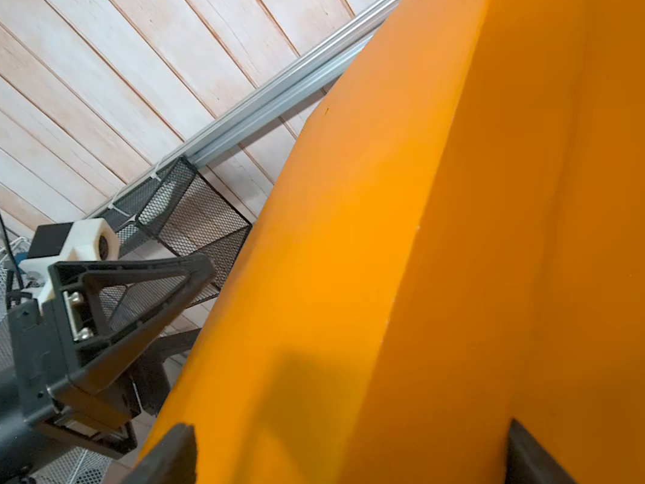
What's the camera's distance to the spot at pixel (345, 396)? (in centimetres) 7.7 centimetres
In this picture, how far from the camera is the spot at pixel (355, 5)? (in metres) 0.401 metres
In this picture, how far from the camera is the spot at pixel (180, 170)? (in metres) 0.518 metres
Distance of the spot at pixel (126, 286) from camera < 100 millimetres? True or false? False
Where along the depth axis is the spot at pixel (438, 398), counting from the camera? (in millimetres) 77 millimetres
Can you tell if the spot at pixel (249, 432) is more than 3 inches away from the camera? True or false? True
